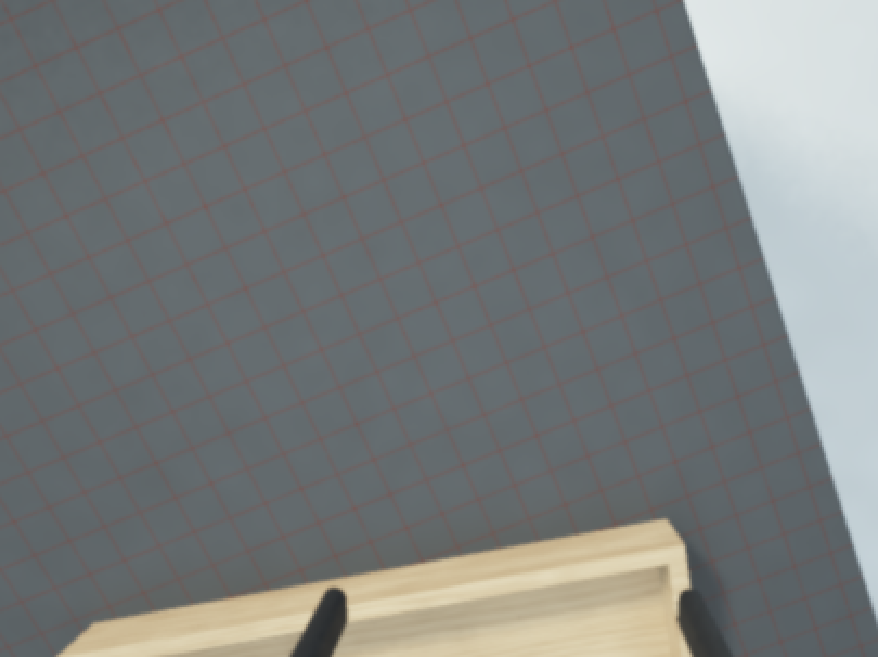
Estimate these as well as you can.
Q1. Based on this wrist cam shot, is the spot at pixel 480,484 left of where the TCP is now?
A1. Yes.

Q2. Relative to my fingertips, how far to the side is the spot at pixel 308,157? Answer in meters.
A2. 0.075 m to the left.

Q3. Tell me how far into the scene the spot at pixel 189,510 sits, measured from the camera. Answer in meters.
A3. 0.229 m.

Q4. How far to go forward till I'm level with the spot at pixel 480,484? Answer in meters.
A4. 0.106 m.

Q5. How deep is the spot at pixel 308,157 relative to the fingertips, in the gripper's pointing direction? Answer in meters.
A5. 0.108 m.

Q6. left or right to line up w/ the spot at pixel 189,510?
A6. Left.

